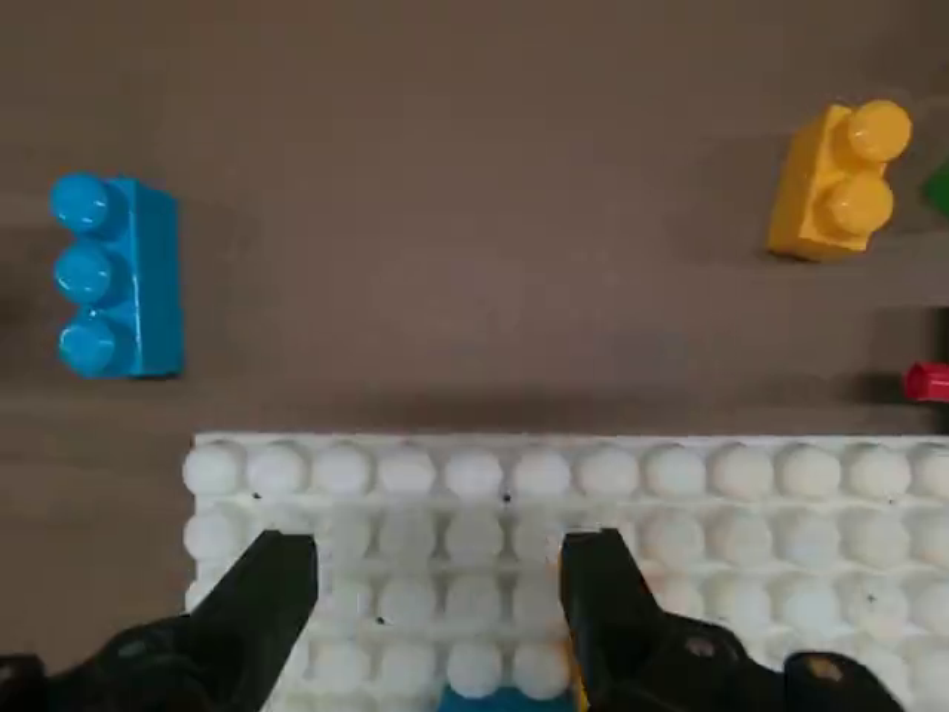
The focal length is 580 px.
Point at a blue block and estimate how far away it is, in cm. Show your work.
Pixel: (116, 273)
Edge pixels: (112, 179), (122, 376)
Size in pixels = sqrt((122 - 112)**2 + (376 - 179)**2) = 197 px
Physical size ~ 9.2 cm
Depth = focal length * physical size / size in pixels = 580 * 9.2 / 197 = 27.1 cm
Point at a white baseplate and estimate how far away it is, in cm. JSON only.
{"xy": [798, 542], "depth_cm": 26.6}
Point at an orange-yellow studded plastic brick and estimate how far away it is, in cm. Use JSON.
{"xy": [835, 196], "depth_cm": 24.8}
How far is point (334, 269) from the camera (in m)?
0.306
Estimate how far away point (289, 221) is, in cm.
30.6
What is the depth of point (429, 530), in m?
0.271
